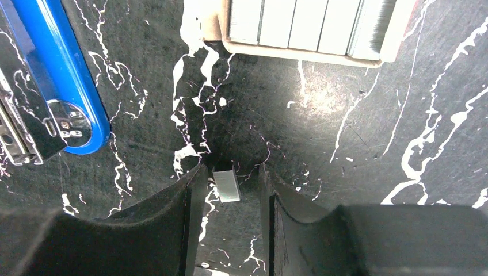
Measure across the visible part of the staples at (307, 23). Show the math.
Actual span ≈ 1.2 cm
Edges: (293, 20), (321, 26)
Span in pixels = √((321 − 293)² + (26 − 20)²) = 29 px
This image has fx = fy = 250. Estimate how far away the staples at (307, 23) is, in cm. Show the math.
Depth = focal length × actual span / span in pixels = 250 × 1.2 / 29 = 10.3 cm
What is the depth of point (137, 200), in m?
0.17
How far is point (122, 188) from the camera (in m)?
0.17
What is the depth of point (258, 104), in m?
0.13
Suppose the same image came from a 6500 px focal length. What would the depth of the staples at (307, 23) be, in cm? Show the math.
Depth = focal length × actual span / span in pixels = 6500 × 1.2 / 29 = 269.0 cm
